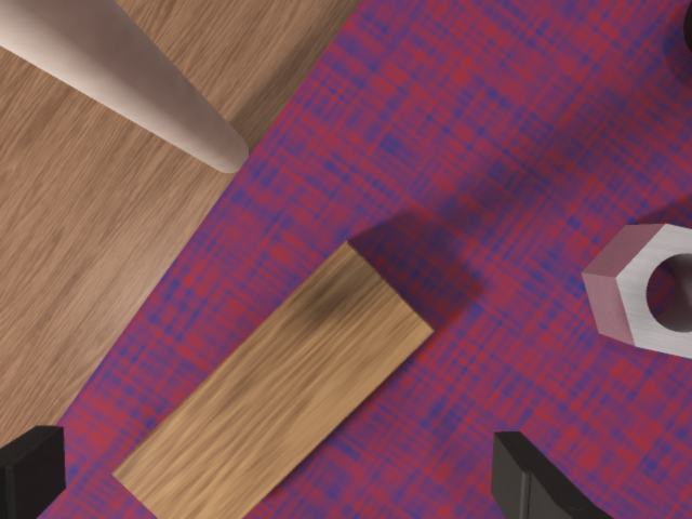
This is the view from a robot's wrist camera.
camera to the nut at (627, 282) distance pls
About 14.4 cm
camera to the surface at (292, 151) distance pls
About 16.0 cm
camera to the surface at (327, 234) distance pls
About 16.1 cm
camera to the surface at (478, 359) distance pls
About 16.5 cm
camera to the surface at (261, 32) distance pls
About 103.4 cm
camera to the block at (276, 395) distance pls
About 14.2 cm
